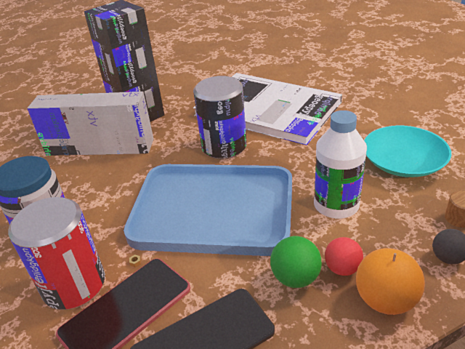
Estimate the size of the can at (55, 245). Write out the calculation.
Actual size ≈ 12.6 cm
Endpoints: (34, 202), (85, 303)
Size in pixels = sqrt((85 - 34)^2 + (303 - 202)^2) = 113 px
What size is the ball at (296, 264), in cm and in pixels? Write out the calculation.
Actual size ≈ 5.4 cm
Endpoints: (296, 236), (296, 287)
Size in pixels = 287 - 236 = 51 px
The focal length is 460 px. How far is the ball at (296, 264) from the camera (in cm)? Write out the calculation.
Distance = focal length * actual size / size in pixels = 460 * 5.4 / 51 = 48.7 cm
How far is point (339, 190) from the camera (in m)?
0.569
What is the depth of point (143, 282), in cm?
52.9
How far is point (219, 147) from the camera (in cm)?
70.3
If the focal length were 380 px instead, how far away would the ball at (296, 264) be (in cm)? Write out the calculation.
Distance = focal length * actual size / size in pixels = 380 * 5.4 / 51 = 40.2 cm
